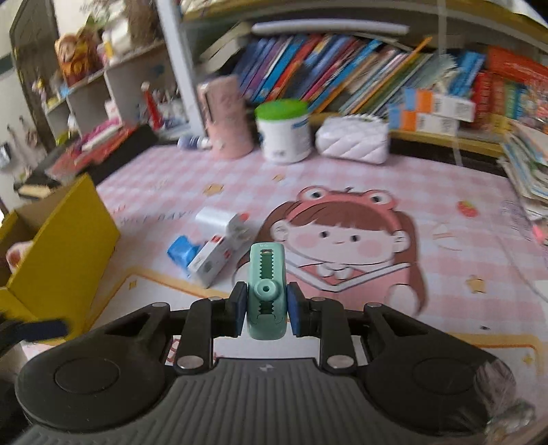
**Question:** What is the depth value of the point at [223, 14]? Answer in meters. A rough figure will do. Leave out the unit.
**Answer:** 0.43

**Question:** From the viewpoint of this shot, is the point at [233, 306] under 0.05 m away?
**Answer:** no

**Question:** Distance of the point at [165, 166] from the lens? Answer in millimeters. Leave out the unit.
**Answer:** 547

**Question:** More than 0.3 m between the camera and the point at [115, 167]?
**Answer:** yes

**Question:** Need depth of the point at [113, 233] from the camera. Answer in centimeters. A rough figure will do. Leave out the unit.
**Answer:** 36

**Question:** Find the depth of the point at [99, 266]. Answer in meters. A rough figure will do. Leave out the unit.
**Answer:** 0.31

